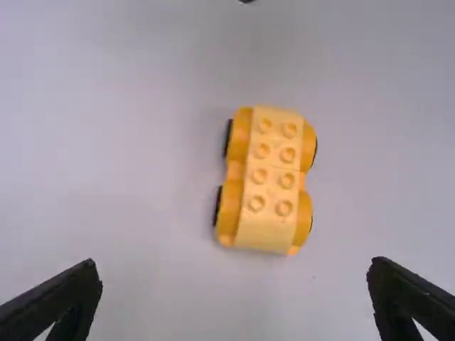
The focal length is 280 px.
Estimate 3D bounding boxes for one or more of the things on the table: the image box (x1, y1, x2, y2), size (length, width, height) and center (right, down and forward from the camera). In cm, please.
1. yellow toy car: [213, 106, 317, 254], [8.2, 5.3, 4.2], [2.2, 0.7, 17.1] cm

